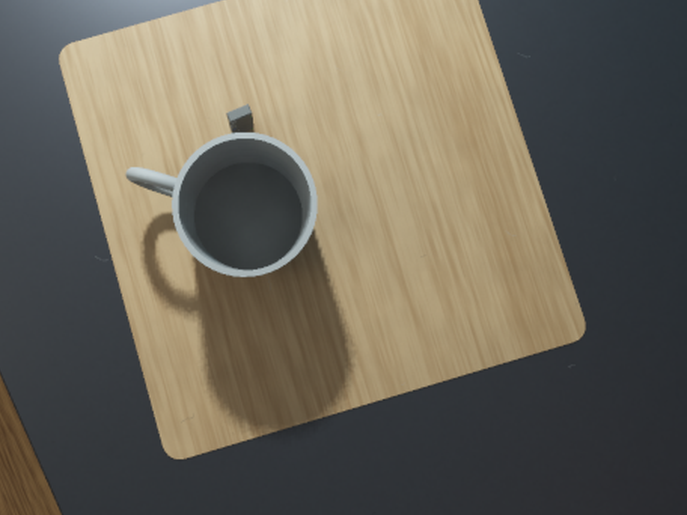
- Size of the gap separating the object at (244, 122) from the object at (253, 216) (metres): 0.016 m
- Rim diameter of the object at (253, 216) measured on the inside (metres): 0.090 m
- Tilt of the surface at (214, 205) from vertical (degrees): 90°
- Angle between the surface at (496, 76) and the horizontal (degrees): 3°
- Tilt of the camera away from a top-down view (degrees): 5°
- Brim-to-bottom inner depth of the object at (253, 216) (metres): 0.090 m
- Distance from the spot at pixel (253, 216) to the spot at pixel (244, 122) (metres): 0.075 m
